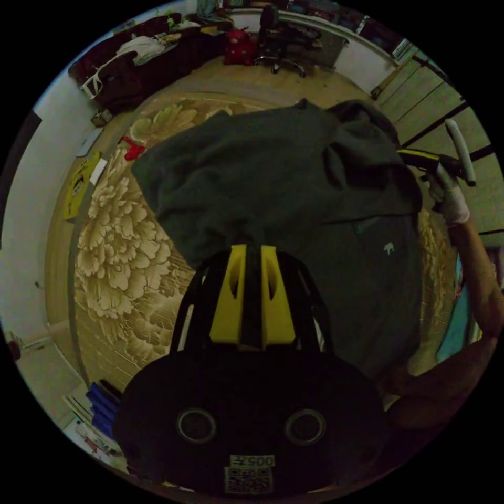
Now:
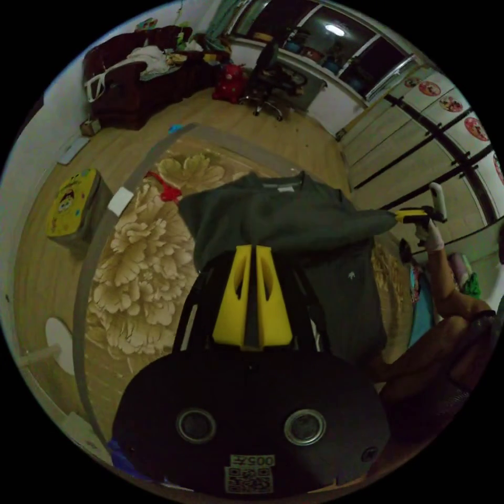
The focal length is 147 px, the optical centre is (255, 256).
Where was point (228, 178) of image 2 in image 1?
[200, 118]
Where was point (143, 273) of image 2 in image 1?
[107, 235]
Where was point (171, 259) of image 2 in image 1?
[129, 217]
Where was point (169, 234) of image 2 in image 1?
[130, 191]
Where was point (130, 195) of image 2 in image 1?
[105, 163]
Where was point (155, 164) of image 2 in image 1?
[129, 127]
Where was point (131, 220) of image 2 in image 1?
[103, 185]
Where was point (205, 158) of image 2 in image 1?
[177, 106]
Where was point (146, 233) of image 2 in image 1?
[112, 195]
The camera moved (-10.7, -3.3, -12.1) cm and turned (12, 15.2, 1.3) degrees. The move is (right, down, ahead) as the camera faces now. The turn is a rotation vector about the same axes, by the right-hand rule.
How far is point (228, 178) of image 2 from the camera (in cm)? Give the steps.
In image 1: (200, 118)
Lens distortion: too large to triangulate
Estimated depth: about 34.9 cm
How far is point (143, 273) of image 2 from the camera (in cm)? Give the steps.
In image 1: (107, 235)
Lens distortion: too large to triangulate
Estimated depth: about 23.8 cm
